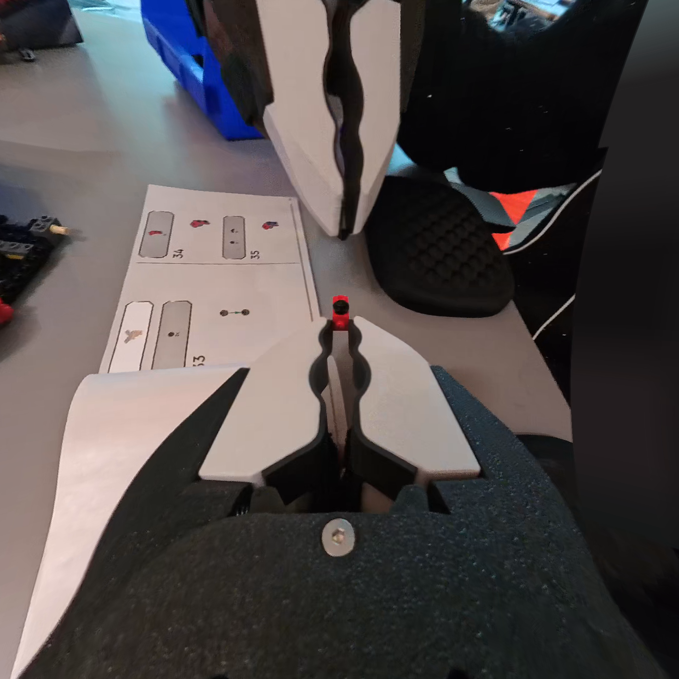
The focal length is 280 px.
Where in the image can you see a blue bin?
[191, 73]

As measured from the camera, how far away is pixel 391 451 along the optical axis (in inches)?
2.68

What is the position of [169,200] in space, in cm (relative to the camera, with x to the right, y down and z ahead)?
(-14.7, -12.0, 24.6)

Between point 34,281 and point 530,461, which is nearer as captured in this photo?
point 530,461

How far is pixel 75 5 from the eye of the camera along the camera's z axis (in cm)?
231.2

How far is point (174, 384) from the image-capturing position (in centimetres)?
14.8

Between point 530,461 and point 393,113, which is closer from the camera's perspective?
point 530,461

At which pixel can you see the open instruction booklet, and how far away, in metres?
[220,279], 0.207 metres

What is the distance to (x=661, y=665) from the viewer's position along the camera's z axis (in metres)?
0.11

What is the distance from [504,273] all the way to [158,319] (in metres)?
0.27

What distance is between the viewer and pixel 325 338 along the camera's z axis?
12.0 centimetres

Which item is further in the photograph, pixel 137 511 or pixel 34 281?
pixel 34 281

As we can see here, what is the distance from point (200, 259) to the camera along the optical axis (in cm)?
21.5

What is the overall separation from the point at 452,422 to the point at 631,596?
0.477 ft

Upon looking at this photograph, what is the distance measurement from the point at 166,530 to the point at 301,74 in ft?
0.49

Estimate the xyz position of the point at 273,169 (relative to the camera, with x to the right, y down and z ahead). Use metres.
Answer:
(-0.071, -0.182, 0.305)

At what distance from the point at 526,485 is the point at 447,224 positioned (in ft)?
0.85

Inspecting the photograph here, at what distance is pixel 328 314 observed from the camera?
0.21m

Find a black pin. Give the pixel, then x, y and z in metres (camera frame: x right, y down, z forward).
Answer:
[341,305], at (0.001, -0.016, 0.134)

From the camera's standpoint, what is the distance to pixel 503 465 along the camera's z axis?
0.07 m
